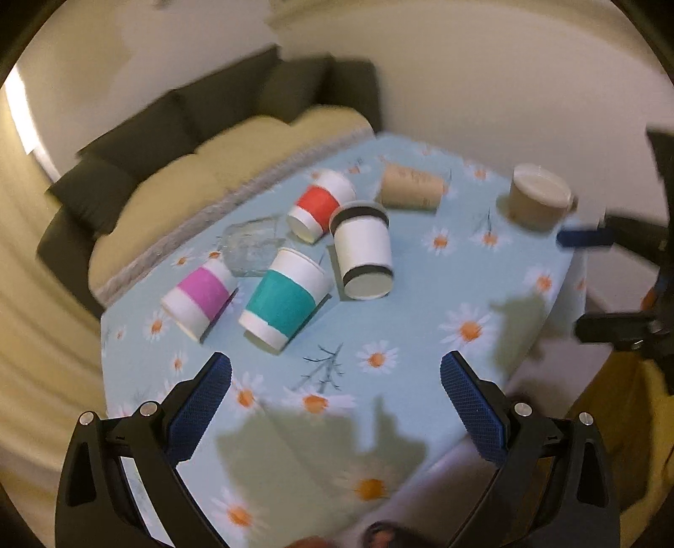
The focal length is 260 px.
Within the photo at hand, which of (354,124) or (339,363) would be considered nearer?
(339,363)

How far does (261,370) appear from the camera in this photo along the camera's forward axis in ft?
0.86

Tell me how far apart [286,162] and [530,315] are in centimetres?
76.8

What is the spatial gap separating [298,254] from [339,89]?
914 millimetres

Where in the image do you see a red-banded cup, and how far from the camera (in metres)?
(319,207), 0.333 metres

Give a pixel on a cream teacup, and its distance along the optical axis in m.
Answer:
[537,197], 0.261 m

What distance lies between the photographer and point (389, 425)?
20.6 centimetres

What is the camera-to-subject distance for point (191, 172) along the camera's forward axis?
2.450ft

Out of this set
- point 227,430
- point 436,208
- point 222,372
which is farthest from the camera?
point 436,208

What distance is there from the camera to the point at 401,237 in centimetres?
34.4

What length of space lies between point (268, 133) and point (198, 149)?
0.40 meters

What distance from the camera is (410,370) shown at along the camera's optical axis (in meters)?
0.23

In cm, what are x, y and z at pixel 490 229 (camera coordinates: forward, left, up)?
(32.5, -21.9, 7.5)

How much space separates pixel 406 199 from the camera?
0.35 metres

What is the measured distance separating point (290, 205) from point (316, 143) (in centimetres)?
46.9

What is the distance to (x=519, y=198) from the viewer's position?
0.29 metres

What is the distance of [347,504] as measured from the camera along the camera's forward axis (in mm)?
165

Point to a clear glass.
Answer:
(252, 247)

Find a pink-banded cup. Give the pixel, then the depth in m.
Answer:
[197, 297], 0.270 m

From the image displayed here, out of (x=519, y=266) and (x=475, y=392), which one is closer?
(x=475, y=392)

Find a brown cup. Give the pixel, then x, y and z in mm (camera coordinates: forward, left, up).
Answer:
[410,186], at (336, -101, 133)

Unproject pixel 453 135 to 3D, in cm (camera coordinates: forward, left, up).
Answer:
(70.7, -38.3, 48.9)

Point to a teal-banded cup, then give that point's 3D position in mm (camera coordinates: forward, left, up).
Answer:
(284, 297), at (246, 52, -15)
